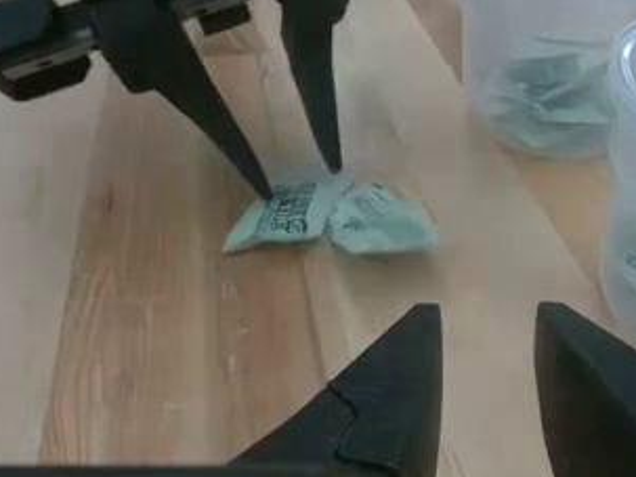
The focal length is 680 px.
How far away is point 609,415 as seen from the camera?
0.238ft

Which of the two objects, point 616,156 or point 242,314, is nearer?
point 616,156

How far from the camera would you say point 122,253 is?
264mm

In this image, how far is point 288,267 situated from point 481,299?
0.07 meters

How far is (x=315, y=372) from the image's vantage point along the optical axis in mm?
215

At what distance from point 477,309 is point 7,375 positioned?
0.482ft

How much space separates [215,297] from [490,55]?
14.8 centimetres

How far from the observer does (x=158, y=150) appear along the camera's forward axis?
0.32 m

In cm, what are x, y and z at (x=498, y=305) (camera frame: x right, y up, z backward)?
(6.2, -2.3, -23.0)

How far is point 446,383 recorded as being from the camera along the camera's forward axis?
208mm

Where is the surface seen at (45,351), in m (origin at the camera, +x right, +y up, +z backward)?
(-0.083, -0.035, -0.229)

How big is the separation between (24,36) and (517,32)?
176 mm

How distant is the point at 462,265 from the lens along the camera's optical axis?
0.812 ft

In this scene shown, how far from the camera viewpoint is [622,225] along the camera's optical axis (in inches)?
7.79

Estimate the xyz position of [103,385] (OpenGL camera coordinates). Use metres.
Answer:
(-0.062, -0.043, -0.218)

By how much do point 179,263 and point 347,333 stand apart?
69 mm

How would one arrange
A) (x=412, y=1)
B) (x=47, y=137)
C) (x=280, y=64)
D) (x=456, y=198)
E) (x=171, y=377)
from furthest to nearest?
(x=412, y=1)
(x=280, y=64)
(x=47, y=137)
(x=456, y=198)
(x=171, y=377)

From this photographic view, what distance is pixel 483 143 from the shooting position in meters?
0.31

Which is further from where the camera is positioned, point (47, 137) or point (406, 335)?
point (47, 137)

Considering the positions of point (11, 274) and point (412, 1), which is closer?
point (11, 274)

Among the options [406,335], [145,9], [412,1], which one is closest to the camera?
[406,335]

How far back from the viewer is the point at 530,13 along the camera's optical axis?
0.24 meters

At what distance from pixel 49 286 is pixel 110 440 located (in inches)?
2.83
